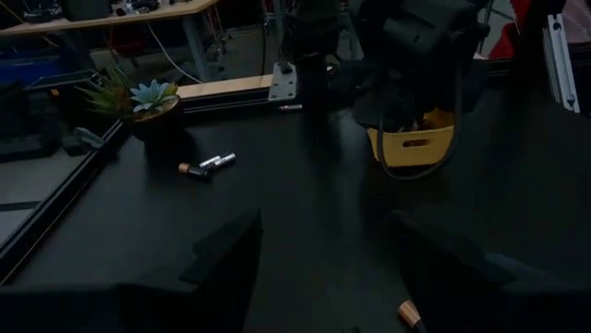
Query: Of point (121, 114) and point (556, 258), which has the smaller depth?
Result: point (556, 258)
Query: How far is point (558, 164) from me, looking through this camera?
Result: approx. 13.8 in
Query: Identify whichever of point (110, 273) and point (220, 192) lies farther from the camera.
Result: point (220, 192)
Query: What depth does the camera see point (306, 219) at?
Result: approx. 13.3 in
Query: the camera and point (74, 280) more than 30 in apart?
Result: no
